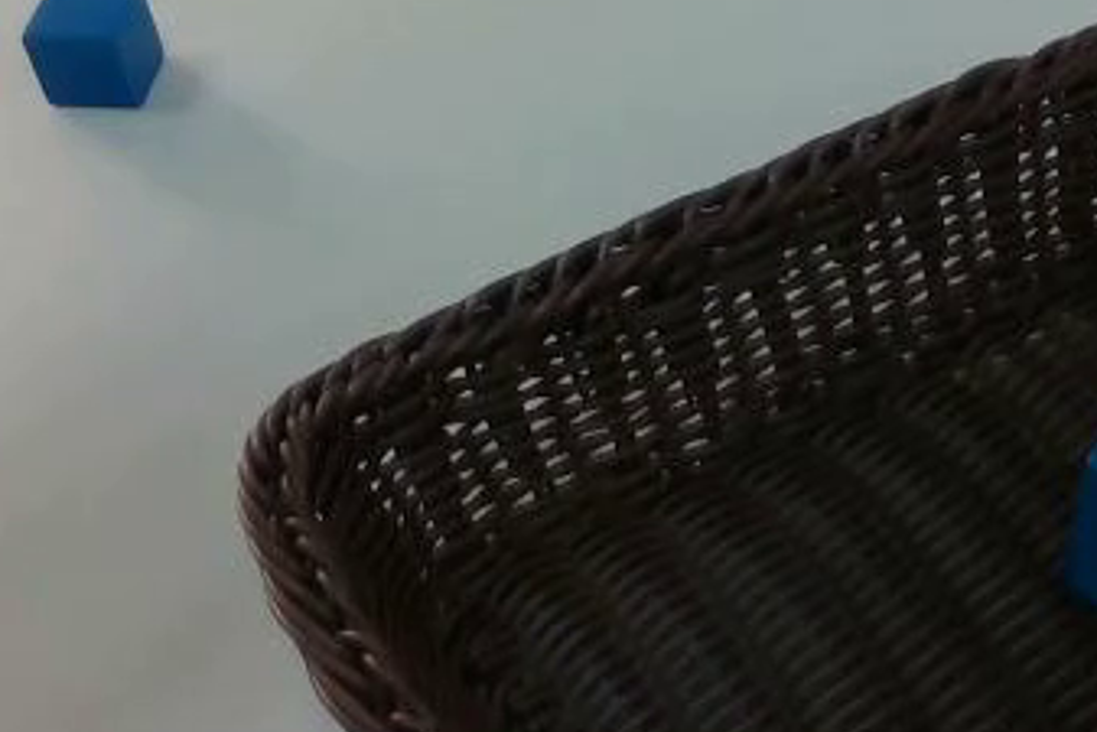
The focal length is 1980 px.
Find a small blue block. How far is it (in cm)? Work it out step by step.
Position in the image: (92, 40)
Opposite edges: (24, 43), (161, 43)
Apparent span = 161 - 24 = 137 px
Actual span ≈ 4.1 cm
Distance = focal length · actual span / apparent span = 1980 · 4.1 / 137 = 59.3 cm
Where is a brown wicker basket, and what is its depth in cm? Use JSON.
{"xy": [655, 548], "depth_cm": 48.8}
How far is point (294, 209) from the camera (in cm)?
59.5
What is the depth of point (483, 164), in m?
0.604
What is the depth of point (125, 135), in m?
0.622
